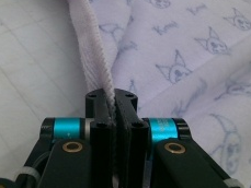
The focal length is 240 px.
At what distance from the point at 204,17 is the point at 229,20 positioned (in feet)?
0.082

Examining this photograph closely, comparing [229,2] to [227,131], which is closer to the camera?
[227,131]

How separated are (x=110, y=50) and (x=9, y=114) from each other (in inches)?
2.68

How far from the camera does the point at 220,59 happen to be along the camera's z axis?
18.4 centimetres

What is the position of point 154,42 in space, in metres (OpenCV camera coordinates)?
(0.019, -0.037, 0.175)

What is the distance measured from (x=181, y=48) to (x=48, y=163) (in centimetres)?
14.4

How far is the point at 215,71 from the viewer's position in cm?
17.5

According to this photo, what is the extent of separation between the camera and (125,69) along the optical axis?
0.471ft

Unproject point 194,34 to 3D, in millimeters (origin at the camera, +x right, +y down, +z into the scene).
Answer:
(52, -46, 197)

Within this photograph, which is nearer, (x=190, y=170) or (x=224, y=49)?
(x=190, y=170)

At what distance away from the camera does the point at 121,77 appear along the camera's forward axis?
0.137 meters

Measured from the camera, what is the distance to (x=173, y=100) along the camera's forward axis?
0.139m

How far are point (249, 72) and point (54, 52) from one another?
0.143 m

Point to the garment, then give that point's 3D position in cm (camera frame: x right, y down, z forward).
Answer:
(204, 33), at (6.1, -4.8, 20.2)

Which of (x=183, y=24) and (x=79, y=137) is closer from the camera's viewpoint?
(x=79, y=137)

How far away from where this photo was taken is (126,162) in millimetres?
79

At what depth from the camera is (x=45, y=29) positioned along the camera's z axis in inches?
6.12

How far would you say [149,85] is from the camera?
142 mm
